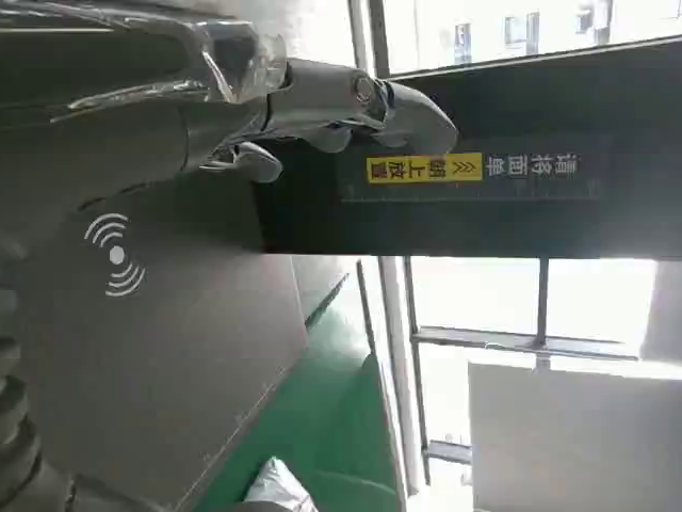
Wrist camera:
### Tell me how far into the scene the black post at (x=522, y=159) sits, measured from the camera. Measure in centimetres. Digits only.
34.6

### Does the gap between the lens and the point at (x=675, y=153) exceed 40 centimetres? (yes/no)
no

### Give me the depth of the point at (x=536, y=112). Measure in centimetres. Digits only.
32.9

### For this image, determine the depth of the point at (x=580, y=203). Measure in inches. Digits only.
13.3

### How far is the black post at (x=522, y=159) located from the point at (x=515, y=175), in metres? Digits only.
0.013

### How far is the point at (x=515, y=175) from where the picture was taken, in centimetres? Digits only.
35.2

